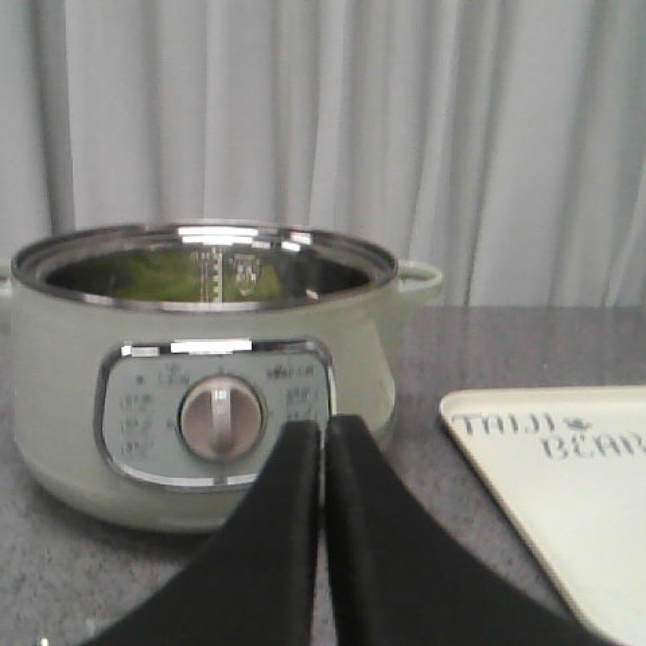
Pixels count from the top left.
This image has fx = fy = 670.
The gripper's remaining advance to be level with the steel pot is 7.3 in.
The left/right gap between the gripper fingers and the steel pot measures 2.7 in left.
